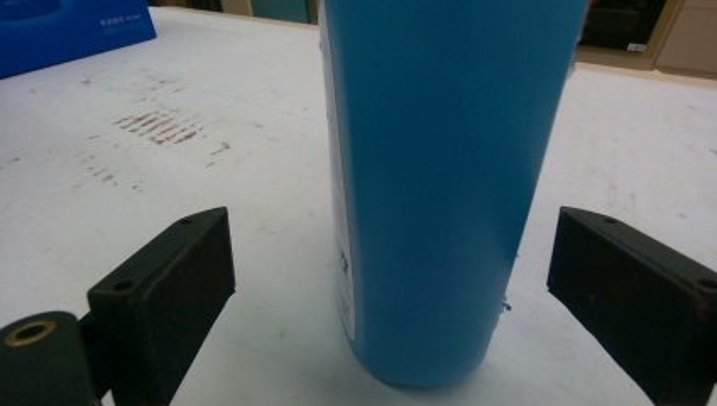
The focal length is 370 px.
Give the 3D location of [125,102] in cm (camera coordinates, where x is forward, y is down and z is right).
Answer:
(29.9, -8.2, -19.0)

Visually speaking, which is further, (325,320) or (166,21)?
(166,21)

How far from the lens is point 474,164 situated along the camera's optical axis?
2.42 inches

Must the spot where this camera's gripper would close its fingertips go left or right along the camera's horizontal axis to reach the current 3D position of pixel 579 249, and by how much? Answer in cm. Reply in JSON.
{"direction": "right", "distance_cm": 4.2}

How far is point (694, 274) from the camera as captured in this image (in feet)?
0.208

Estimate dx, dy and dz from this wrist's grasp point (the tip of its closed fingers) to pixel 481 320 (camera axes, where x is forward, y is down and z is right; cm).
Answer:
(-2.4, 2.2, 2.1)

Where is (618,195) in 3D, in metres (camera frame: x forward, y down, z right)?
(0.183, -0.004, 0.130)

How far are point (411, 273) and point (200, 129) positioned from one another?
224 mm

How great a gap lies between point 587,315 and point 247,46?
0.433 m

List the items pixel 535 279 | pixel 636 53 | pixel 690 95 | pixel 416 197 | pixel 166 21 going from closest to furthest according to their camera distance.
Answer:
pixel 416 197
pixel 535 279
pixel 690 95
pixel 166 21
pixel 636 53

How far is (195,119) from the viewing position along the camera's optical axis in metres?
0.268

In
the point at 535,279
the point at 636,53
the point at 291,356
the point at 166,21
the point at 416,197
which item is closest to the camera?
the point at 416,197

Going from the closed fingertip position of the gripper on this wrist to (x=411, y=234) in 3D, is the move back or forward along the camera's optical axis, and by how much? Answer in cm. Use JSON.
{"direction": "back", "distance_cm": 4.1}

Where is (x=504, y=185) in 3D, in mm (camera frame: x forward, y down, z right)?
(66, -3, 26)

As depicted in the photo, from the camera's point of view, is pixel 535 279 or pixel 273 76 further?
pixel 273 76

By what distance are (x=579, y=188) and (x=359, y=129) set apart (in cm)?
17.0

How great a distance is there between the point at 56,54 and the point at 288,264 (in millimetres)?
407

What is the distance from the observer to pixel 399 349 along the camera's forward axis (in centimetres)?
9.6

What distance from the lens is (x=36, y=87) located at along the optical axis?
0.336 meters

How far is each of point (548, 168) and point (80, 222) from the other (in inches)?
9.69

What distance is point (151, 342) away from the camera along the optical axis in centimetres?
6.1

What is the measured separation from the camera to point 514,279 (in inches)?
5.67

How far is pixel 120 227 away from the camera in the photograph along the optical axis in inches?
6.94

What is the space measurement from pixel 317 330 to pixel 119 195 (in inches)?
5.58

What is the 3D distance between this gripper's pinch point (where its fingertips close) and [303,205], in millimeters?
81

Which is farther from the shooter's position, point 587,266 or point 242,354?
point 242,354

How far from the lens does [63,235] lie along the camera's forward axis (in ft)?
0.566
